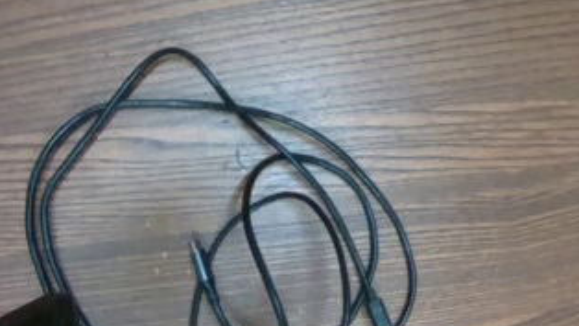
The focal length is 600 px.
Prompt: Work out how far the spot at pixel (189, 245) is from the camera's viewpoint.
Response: 41.5 cm

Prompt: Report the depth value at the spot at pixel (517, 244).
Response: 44.4 cm

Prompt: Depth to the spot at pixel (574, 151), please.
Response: 45.6 cm

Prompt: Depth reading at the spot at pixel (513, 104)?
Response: 45.2 cm

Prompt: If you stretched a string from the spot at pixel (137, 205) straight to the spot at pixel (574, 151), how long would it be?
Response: 33.1 cm

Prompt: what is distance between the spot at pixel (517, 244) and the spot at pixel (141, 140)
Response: 28.3 cm

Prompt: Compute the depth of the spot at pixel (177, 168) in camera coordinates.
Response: 41.8 cm

